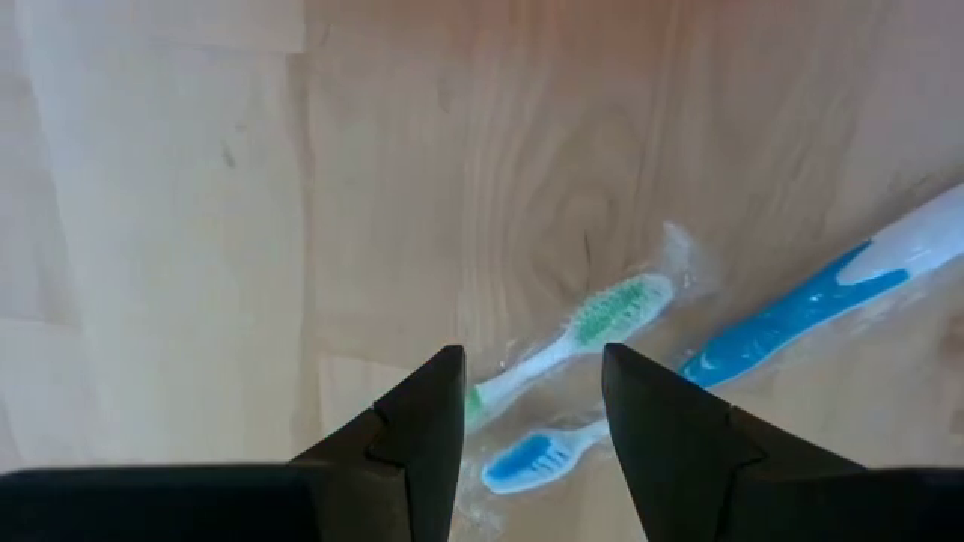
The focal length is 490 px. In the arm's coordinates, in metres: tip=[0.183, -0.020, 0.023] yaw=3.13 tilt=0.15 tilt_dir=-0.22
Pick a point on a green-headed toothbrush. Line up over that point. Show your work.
Green-headed toothbrush: pixel (580, 334)
Spot straight below the gripper: (538, 303)
Error right in the image ≈ 0.013 m
Error up in the image ≈ -0.008 m
Image right, in the arm's axes = (cos(yaw), sin(yaw)) = (cos(3.13), sin(3.13)) = (-1.000, 0.012)
Image up, in the arm's axes = (-sin(yaw), cos(yaw)) = (-0.012, -1.000)
Move = error right × image right + error up × image up = 0.013 × (-1.000, 0.012) + (-0.008) × (-0.012, -1.000) = (-0.013, 0.008) m
Target = tip + move = (0.183, -0.020) + (-0.013, 0.008) = (0.170, -0.012) m
Distance to move = √((-0.013)² + 0.008²) = 0.015 m
Lined up before moving (within 0.02 m)? 0.015 < 0.02, so yes
